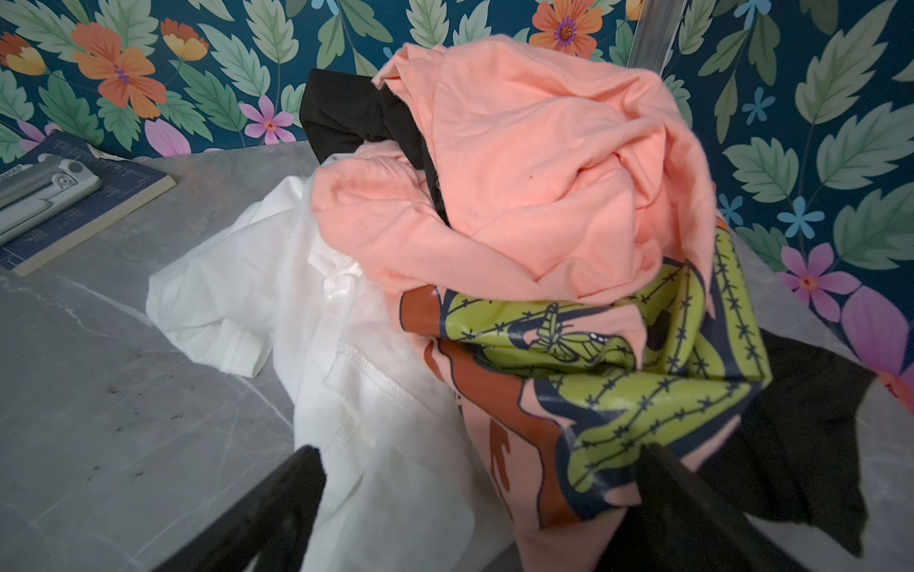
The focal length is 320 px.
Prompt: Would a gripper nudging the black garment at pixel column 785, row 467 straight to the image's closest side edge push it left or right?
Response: right

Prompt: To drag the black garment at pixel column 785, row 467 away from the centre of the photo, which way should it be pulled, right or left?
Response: right

